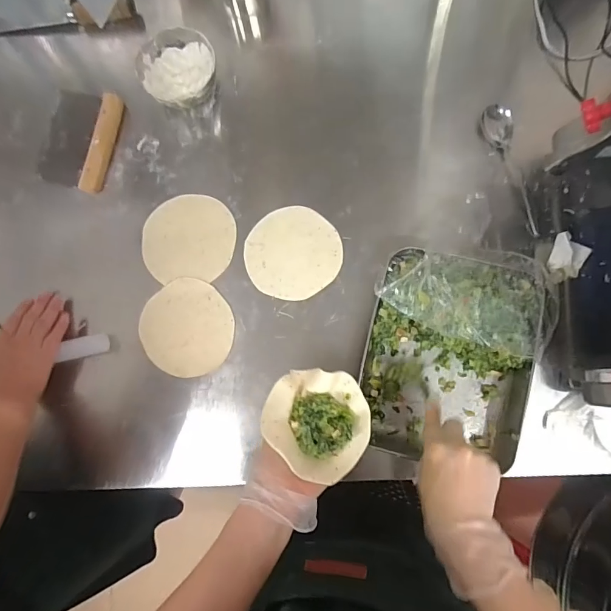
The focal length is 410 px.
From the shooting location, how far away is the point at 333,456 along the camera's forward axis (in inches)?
17.57

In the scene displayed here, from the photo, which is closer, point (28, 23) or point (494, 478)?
point (494, 478)

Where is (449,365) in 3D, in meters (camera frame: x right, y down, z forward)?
(0.188, 0.078, 0.537)

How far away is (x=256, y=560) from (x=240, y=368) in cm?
24.1

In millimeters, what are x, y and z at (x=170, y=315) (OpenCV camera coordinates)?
(-186, 14, 567)

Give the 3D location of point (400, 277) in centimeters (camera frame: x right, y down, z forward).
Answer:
(11.7, -3.4, 50.6)

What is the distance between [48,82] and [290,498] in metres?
0.95

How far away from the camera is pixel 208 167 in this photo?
1.983ft

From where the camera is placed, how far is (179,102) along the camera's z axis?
1.941 ft

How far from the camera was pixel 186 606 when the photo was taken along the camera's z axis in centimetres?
33.5

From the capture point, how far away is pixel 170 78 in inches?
23.49

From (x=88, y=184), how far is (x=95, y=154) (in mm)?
45

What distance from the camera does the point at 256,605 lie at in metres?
0.38

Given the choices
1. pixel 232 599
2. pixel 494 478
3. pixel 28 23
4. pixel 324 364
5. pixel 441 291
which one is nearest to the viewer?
pixel 232 599

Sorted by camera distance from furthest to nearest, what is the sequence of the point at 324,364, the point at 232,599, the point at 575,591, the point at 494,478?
the point at 575,591, the point at 324,364, the point at 494,478, the point at 232,599

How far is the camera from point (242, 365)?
56.0 cm

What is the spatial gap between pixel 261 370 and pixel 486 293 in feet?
0.99

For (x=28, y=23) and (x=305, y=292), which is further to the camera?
(x=28, y=23)

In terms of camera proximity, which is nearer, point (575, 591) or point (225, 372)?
point (225, 372)

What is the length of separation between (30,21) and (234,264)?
633 mm

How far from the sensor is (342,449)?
1.471 ft

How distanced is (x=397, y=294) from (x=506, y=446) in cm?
21.8

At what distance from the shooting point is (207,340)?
56.2 centimetres
